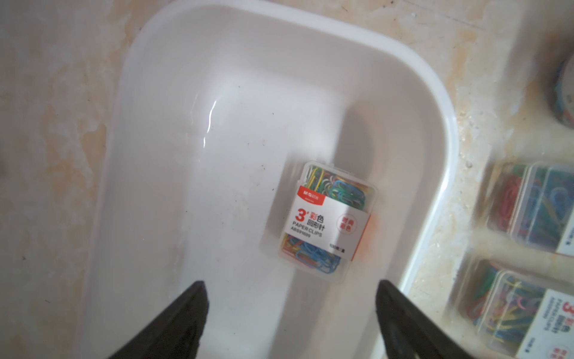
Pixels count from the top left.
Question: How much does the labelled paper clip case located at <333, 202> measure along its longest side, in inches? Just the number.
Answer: 2.8

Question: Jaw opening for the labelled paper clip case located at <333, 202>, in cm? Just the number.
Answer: 4.9

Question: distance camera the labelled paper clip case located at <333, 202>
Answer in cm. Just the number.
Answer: 13.0

